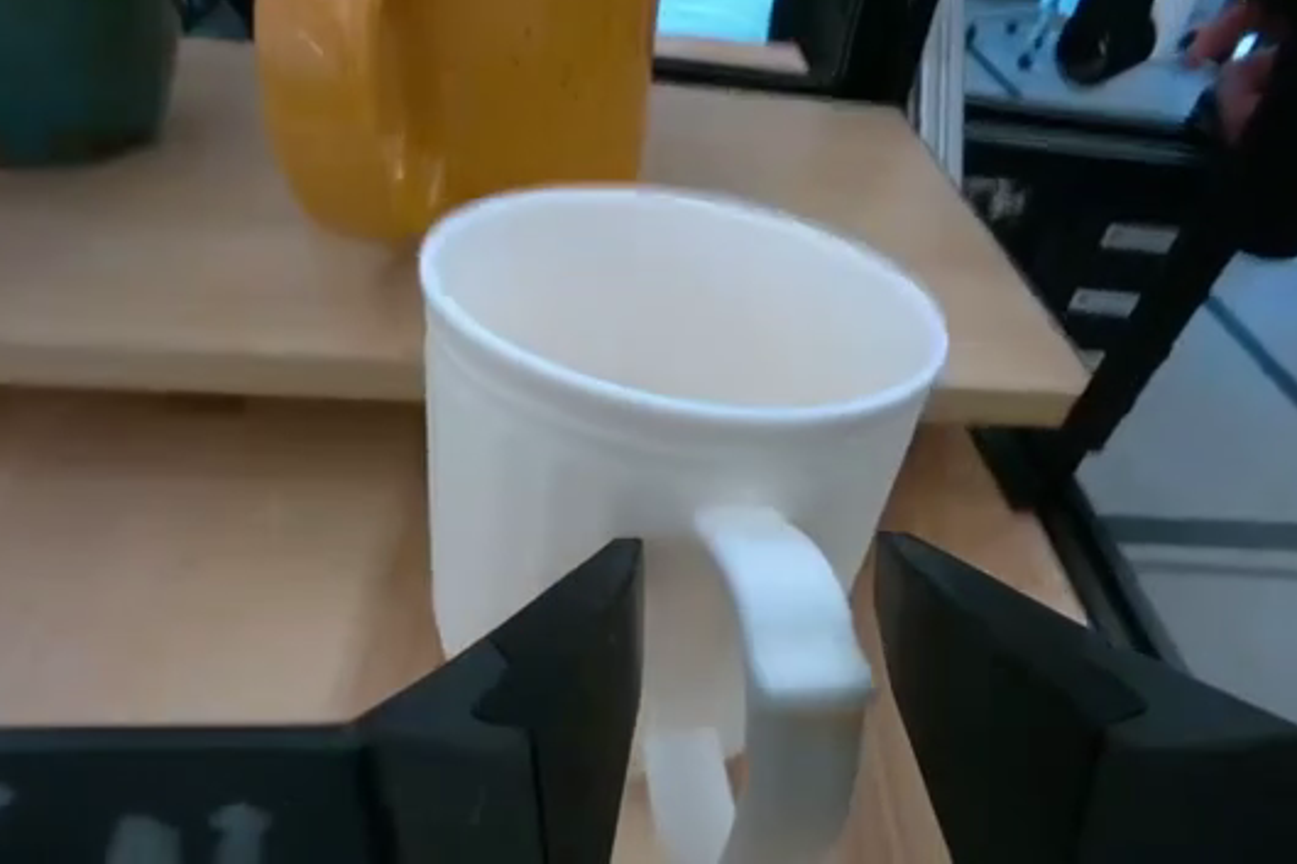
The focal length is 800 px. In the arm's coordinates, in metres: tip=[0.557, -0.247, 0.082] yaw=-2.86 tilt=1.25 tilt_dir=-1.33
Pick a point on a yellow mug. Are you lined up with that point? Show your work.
Yellow mug: pixel (456, 91)
Going straight down, the gripper lands at: (676, 831)
Gap right in the image ≈ -0.067 m
Gap up in the image ≈ 0.116 m
Image right, in the arm's axes = (cos(yaw), sin(yaw)) = (cos(-2.86), sin(-2.86)) = (-0.961, -0.278)
Image up, in the arm's axes = (-sin(yaw), cos(yaw)) = (0.278, -0.961)
Move = gap right × image right + gap up × image up = -0.067 × (-0.961, -0.278) + 0.116 × (0.278, -0.961) = (0.097, -0.093) m
New position = tip + move = (0.557, -0.247) + (0.097, -0.093) = (0.654, -0.340) m
Distance to move = √(0.097² + (-0.093)²) = 0.134 m
Lined up (within 0.02 m)? 0.134 ≥ 0.02, so no
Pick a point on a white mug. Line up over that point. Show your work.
White mug: pixel (688, 351)
Going straight down, the gripper lands at: (676, 831)
Gap right in the image ≈ -0.008 m
Gap up in the image ≈ 0.066 m
Image right, in the arm's axes = (cos(yaw), sin(yaw)) = (cos(-2.86), sin(-2.86)) = (-0.961, -0.278)
Image up, in the arm's axes = (-sin(yaw), cos(yaw)) = (0.278, -0.961)
Move = gap right × image right + gap up × image up = -0.008 × (-0.961, -0.278) + 0.066 × (0.278, -0.961) = (0.026, -0.061) m
New position = tip + move = (0.557, -0.247) + (0.026, -0.061) = (0.583, -0.308) m
Distance to move = √(0.026² + (-0.061)²) = 0.066 m
Already lined up (within 0.02 m)? 0.066 ≥ 0.02, so no
